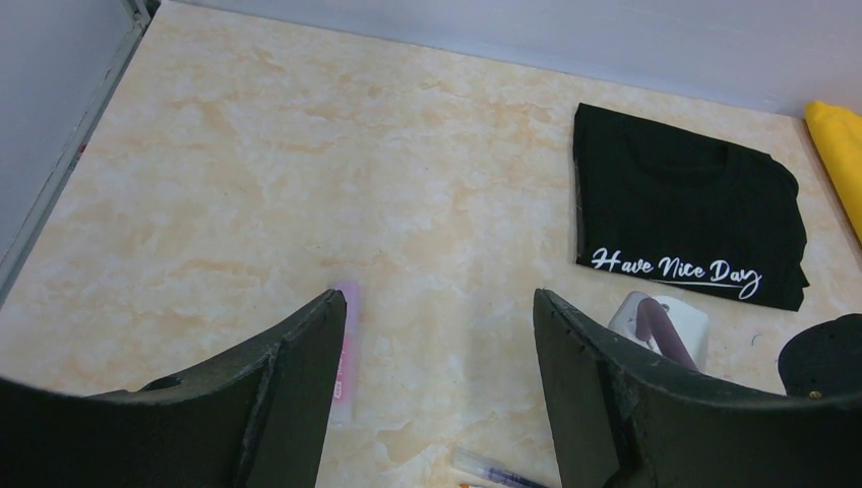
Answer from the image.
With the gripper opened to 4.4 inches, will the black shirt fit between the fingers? No
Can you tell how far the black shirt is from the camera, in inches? 19 inches
